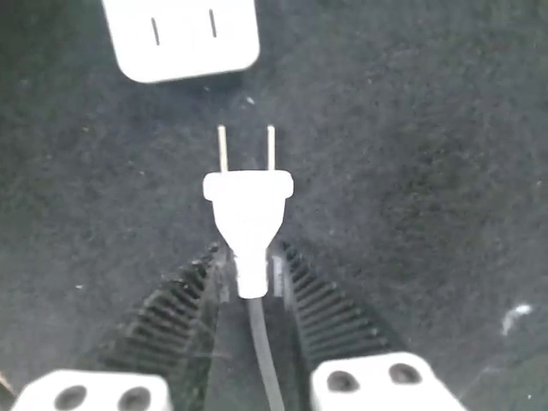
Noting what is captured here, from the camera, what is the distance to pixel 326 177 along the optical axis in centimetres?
11.9

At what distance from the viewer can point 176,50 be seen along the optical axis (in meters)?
0.086

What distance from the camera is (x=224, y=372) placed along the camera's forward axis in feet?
0.450

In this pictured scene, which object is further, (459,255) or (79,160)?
(459,255)

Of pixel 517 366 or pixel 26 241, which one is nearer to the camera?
pixel 26 241

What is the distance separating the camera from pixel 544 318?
0.493 feet

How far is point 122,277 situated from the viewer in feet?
0.396

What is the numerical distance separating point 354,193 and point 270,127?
34 mm

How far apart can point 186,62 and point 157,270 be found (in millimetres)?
65

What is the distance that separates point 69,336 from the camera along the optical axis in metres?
0.125

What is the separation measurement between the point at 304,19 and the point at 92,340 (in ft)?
0.383

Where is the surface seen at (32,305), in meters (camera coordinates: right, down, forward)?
(-0.073, 0.032, 0.120)

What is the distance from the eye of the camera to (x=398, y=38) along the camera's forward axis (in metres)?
0.108

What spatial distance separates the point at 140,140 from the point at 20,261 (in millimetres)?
52

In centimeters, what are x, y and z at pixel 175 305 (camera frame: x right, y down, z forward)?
(-2.2, 2.5, 9.3)

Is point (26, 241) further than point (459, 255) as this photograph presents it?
No

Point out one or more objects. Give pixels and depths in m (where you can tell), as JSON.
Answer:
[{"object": "white two-prong plug", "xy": [249, 210]}, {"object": "white rectangular outlet socket", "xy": [184, 35], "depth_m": 0.085}]

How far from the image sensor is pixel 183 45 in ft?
0.282
